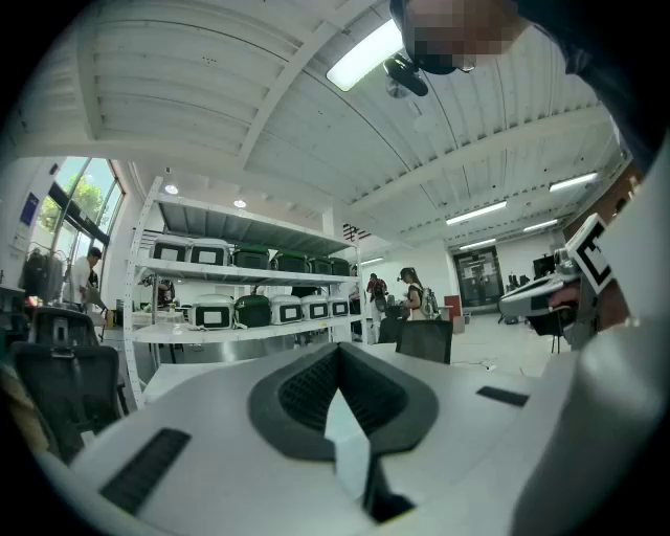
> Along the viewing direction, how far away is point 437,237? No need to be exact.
4.3 m
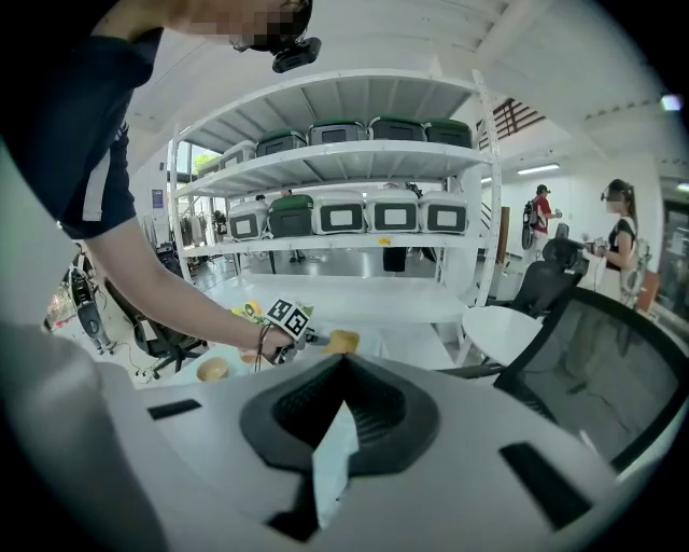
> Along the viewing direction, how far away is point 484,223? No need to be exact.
3.3 m
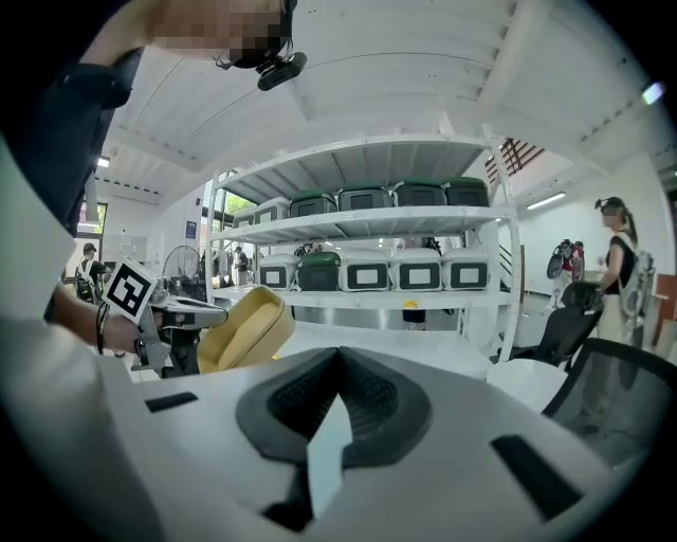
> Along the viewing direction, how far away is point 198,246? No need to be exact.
3.4 m
